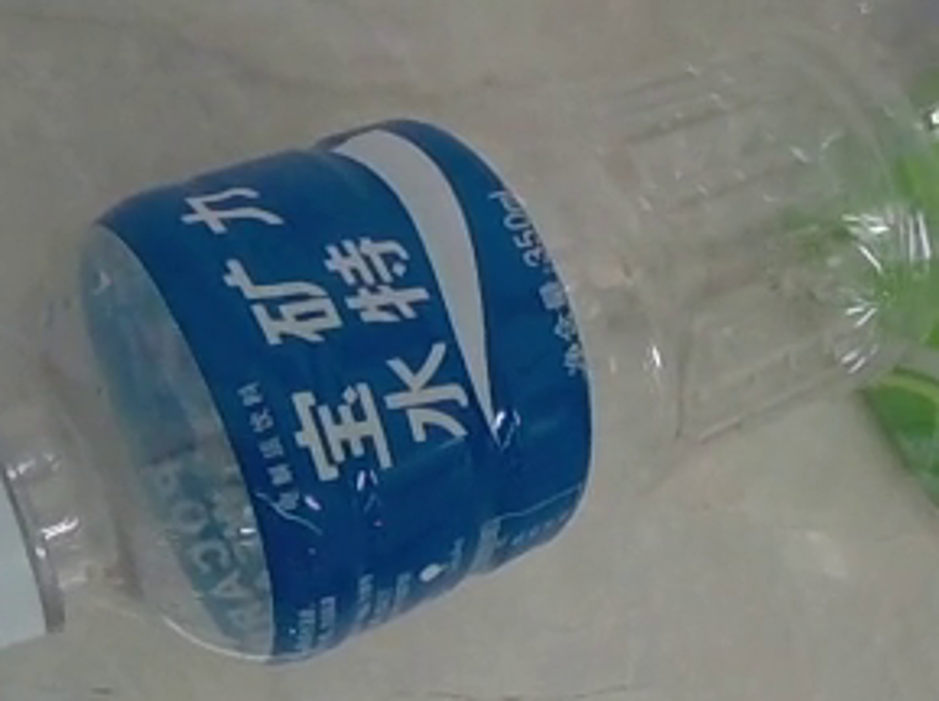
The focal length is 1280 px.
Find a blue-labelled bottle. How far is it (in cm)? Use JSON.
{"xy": [349, 368], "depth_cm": 14.4}
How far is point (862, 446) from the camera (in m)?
0.26
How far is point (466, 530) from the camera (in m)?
0.15
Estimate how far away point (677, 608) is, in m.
0.23
